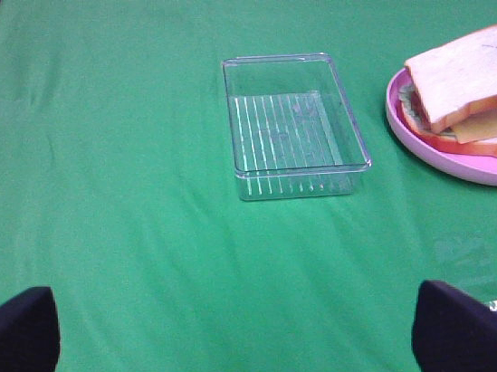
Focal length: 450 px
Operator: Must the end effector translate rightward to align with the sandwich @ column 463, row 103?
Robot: yes
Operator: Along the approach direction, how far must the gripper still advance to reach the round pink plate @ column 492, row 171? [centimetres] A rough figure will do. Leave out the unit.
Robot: 33
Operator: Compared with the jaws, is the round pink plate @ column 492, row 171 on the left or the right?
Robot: right
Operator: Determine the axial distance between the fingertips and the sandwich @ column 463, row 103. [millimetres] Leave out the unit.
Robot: 364
